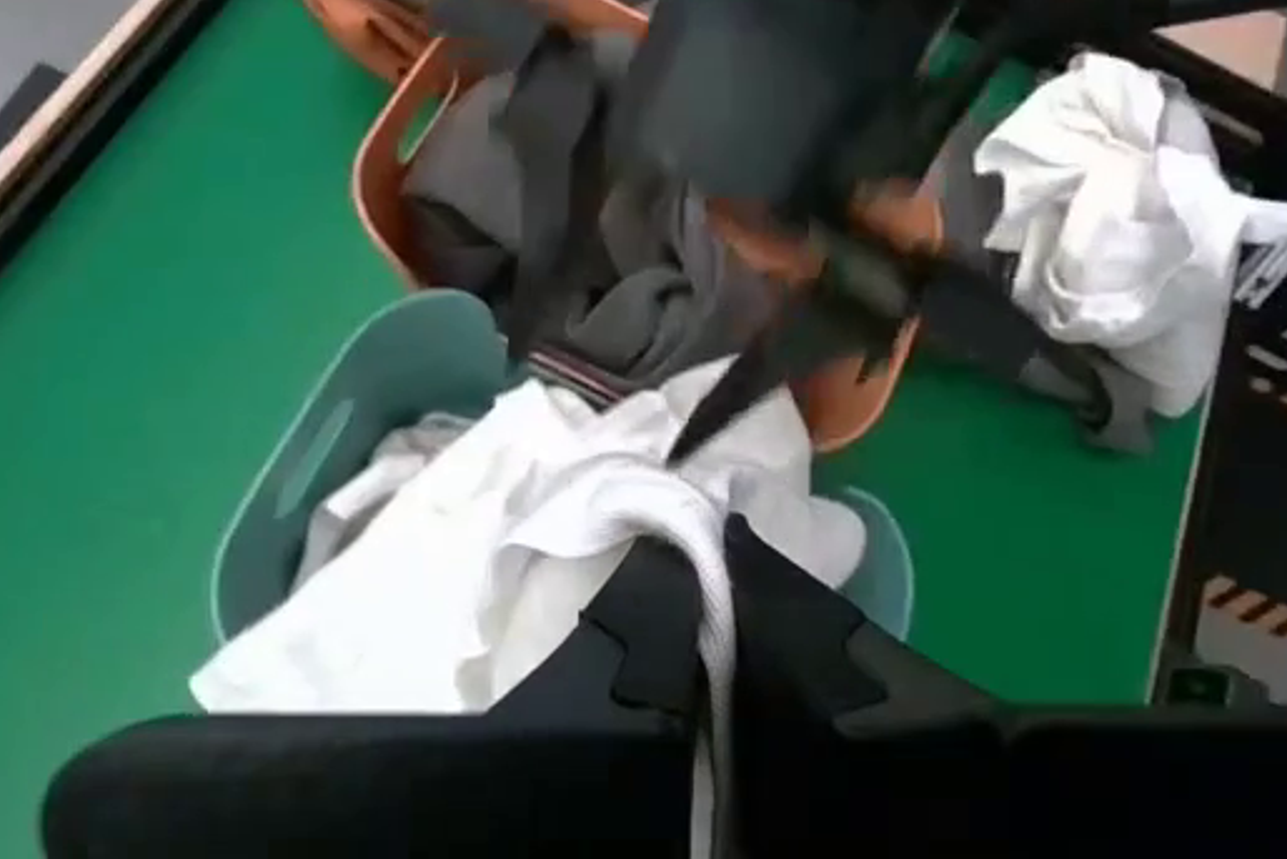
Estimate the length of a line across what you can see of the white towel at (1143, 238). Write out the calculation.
Physical size ≈ 18.4 cm
Edges: (1017, 112), (1223, 318)
Size in pixels = √((1223 - 1017)² + (318 - 112)²) = 291 px
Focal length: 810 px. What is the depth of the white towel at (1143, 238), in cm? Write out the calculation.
Depth = focal length × physical size / size in pixels = 810 × 18.4 / 291 = 51.2 cm
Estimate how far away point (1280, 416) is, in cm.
163.6
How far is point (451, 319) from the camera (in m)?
0.39
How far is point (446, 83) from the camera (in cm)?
43.9
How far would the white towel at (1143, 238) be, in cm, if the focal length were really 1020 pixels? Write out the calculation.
Depth = focal length × physical size / size in pixels = 1020 × 18.4 / 291 = 64.5 cm
